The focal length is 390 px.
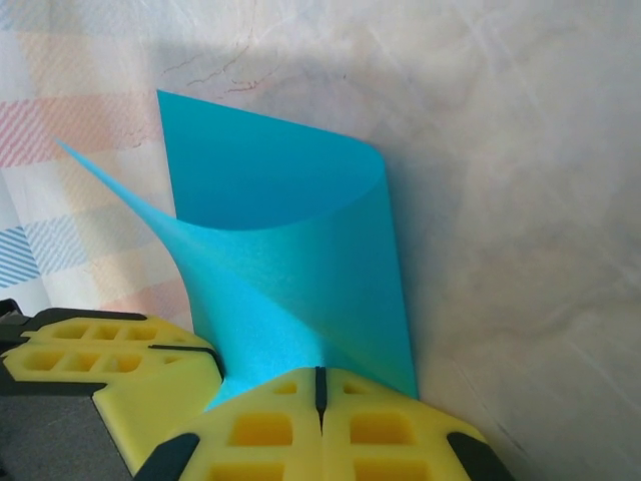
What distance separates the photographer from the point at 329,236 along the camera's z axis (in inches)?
2.98

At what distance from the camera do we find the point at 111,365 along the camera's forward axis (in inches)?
4.95

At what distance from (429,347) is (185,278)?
0.10 meters

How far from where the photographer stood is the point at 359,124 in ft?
0.21

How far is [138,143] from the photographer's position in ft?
0.45

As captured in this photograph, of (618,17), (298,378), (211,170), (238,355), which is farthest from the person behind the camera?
(238,355)

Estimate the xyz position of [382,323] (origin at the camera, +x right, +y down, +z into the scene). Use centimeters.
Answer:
(1.2, 1.5, 7.4)

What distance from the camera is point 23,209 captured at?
0.48m

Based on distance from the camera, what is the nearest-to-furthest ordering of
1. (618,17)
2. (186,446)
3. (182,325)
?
(618,17) < (186,446) < (182,325)

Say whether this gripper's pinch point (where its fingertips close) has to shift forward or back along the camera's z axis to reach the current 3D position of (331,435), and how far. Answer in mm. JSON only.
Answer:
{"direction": "back", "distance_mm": 30}

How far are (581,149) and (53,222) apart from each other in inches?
15.07

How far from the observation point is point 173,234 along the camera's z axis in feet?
0.46

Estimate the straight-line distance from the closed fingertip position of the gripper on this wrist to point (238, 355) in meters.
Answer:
0.04

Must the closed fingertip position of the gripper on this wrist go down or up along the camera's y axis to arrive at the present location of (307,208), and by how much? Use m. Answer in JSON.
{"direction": "up", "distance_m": 0.042}

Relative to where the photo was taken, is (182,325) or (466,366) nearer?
(466,366)

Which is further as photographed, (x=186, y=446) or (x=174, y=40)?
(x=174, y=40)

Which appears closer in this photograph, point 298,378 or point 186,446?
point 186,446

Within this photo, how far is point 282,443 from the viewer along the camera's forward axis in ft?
0.24

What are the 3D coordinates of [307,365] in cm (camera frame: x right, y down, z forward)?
(-0.2, 3.1, 10.0)

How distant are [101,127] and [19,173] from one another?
32.0 cm

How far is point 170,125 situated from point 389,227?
78mm

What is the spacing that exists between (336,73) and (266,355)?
0.264ft

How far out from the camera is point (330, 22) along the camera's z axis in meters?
0.06

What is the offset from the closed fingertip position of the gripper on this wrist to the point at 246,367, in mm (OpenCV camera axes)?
(-24, 6, 35)

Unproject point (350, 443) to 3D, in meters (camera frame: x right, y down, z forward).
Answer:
(0.005, 0.031, 0.061)

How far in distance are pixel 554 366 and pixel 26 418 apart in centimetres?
12.9

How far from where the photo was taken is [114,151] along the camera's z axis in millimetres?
157
